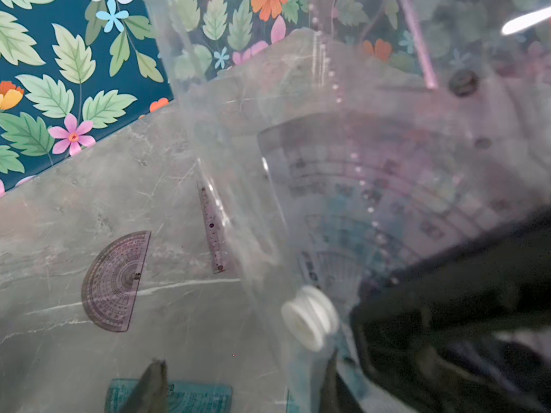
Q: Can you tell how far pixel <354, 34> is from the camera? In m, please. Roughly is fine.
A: 0.07m
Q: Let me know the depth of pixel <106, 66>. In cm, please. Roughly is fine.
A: 44cm
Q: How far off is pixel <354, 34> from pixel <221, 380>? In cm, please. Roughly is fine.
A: 28cm
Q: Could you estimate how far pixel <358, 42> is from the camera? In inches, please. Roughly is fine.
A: 3in
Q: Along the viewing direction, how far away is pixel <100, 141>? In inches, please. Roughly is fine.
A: 18in
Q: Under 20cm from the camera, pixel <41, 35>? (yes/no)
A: No
